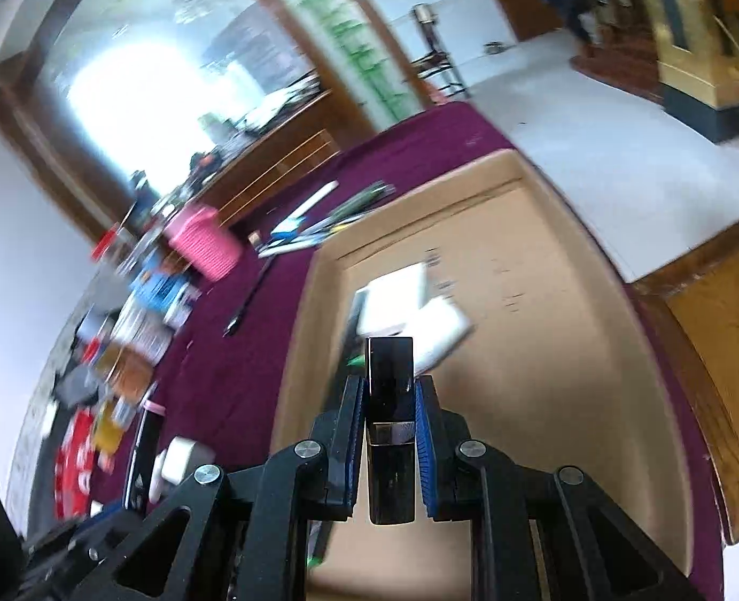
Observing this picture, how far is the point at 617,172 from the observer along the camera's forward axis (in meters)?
1.123

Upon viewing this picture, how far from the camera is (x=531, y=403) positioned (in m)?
0.149

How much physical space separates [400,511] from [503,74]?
3703mm

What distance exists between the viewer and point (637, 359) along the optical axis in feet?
0.336

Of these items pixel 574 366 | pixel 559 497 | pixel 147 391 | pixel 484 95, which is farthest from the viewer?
pixel 484 95

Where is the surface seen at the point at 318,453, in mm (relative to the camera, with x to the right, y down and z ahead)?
(-14, 39, 78)

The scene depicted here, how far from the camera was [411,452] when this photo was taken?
0.112 meters

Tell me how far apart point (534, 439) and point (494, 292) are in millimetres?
102

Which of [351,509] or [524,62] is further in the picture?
[524,62]

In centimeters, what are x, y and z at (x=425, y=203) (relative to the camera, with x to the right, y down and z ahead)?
(4.8, -8.5, 27.7)

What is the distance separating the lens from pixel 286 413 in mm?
210

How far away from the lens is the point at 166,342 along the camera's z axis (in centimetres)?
52.7

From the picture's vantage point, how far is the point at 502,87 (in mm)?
2346

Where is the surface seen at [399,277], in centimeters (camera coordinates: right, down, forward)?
(2.1, -1.7, 23.3)

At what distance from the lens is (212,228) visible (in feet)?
1.662

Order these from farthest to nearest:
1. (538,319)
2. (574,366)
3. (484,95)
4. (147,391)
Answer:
1. (484,95)
2. (147,391)
3. (538,319)
4. (574,366)

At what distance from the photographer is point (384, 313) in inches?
8.72

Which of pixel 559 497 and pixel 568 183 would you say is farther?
pixel 568 183

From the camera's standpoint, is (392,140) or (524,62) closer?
(392,140)

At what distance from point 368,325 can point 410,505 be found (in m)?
0.134

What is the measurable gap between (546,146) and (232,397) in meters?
1.928

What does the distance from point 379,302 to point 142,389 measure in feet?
1.612

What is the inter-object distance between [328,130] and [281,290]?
2.952ft
